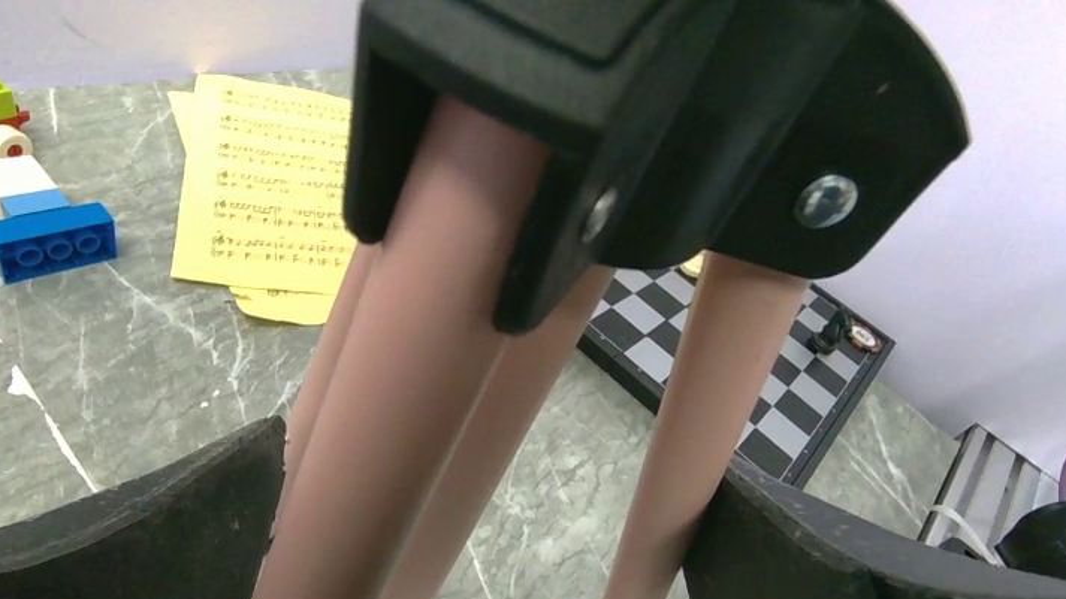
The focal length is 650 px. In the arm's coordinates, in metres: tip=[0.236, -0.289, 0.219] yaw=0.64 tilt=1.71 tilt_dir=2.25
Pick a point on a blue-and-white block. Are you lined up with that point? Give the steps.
Blue-and-white block: at (45, 239)
Spot straight below the gripper: below the image
Error right in the image ≈ -0.223 m
Error up in the image ≈ 0.230 m
Image right, in the arm's axes = (cos(yaw), sin(yaw)) = (cos(0.64), sin(0.64)) = (0.802, 0.597)
Image up, in the arm's axes = (-sin(yaw), cos(yaw)) = (-0.597, 0.802)
Move = error right * image right + error up * image up = -0.223 * (0.802, 0.597) + 0.230 * (-0.597, 0.802) = (-0.316, 0.051) m
Goal = tip + move = (0.236, -0.289) + (-0.316, 0.051) = (-0.080, -0.238) m
Distance to move = sqrt((-0.316)^2 + 0.051^2) = 0.320 m
Lined up (within 0.02 m)? 0.320 >= 0.02, so no
